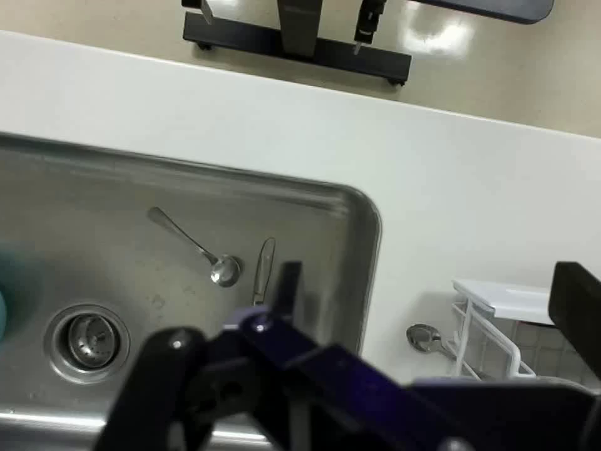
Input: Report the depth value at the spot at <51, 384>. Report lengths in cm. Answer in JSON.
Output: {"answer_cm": 69.8}
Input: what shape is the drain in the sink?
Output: the drain is round.
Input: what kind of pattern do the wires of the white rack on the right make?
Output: a grid pattern
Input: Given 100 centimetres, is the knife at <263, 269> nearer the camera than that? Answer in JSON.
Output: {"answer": true}
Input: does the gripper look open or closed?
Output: it looks open, with its dark fingers spread apart.
